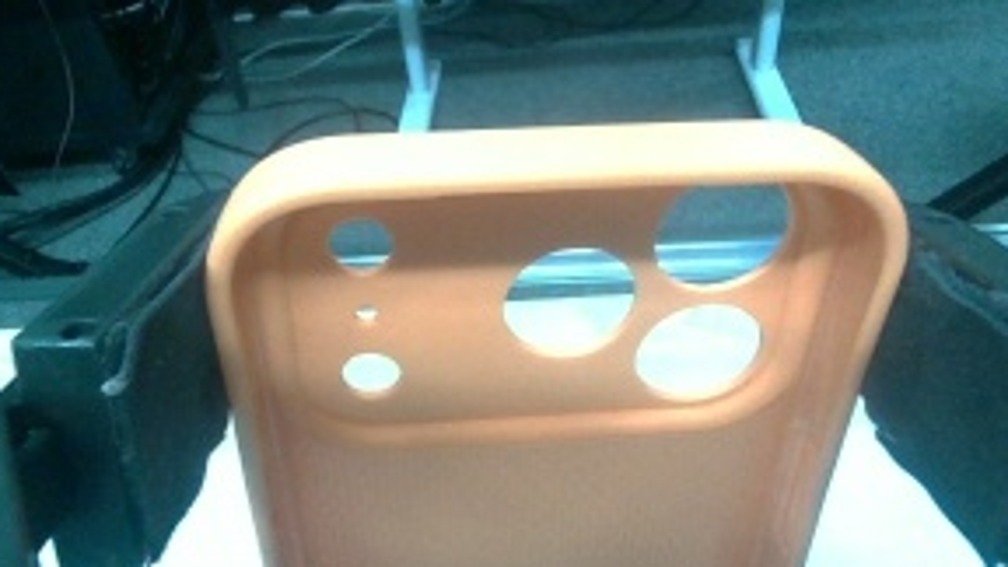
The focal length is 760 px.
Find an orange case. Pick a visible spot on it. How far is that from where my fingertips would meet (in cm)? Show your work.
Where the fingertips would meet: at (523, 251), depth ≈ 11.2 cm
Orange case: at (519, 484), depth ≈ 9.5 cm
Forward = object depth − fingertip depth = 9.5 − 11.2 = -1.7 cm
Right of the fingertips ≈ -0.2 cm
Down from the fingertips ≈ 2.8 cm
Total distance = √(forward² + right² + down²) = √((-1.7)² + (-0.2)² + 2.8²) = 3.3 cm
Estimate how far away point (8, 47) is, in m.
1.324
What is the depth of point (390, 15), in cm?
209.1
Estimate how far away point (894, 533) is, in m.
0.272
